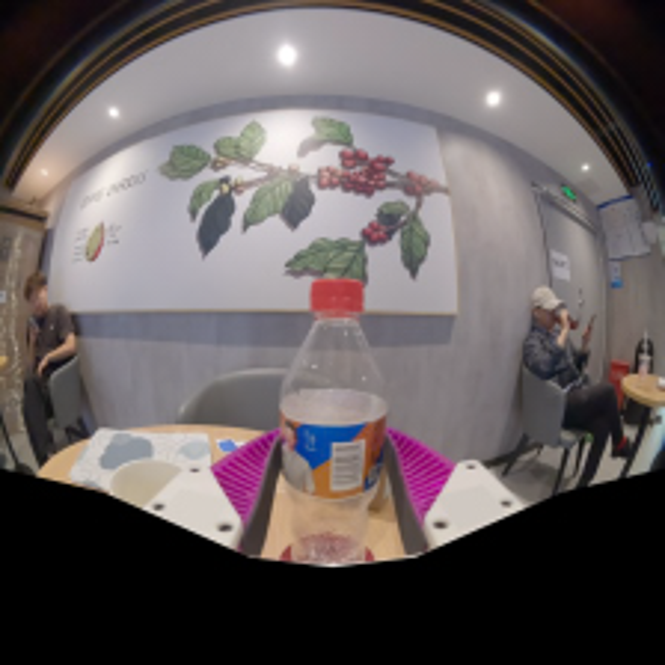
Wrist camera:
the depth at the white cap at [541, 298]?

Approximately 119.8 cm

